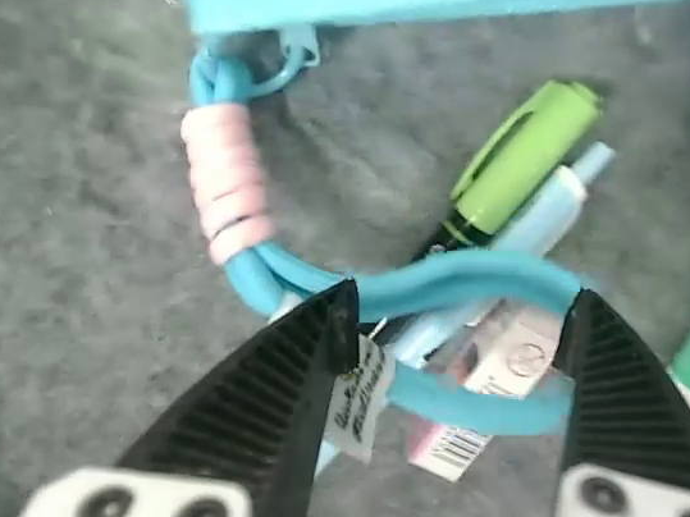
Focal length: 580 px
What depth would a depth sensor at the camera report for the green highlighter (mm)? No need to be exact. 135 mm
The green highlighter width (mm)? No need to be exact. 16 mm
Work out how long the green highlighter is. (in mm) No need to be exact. 53 mm
